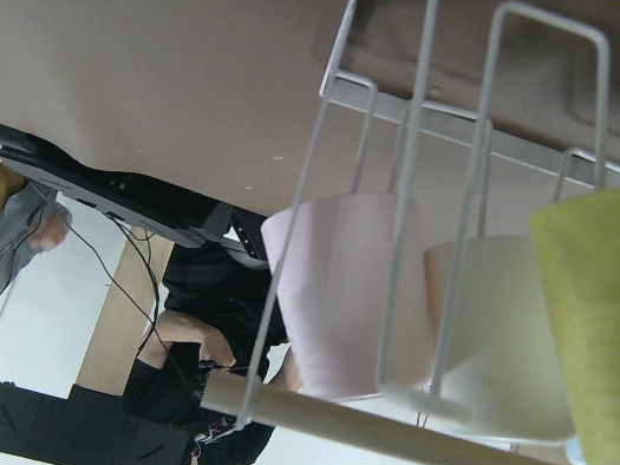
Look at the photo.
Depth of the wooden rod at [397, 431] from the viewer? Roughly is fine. approx. 0.19 m
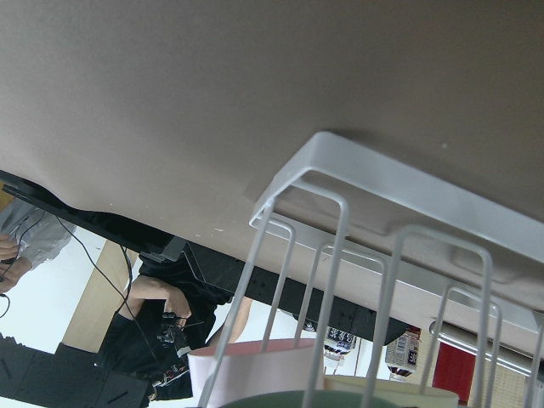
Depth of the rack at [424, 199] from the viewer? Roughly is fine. approx. 0.13 m
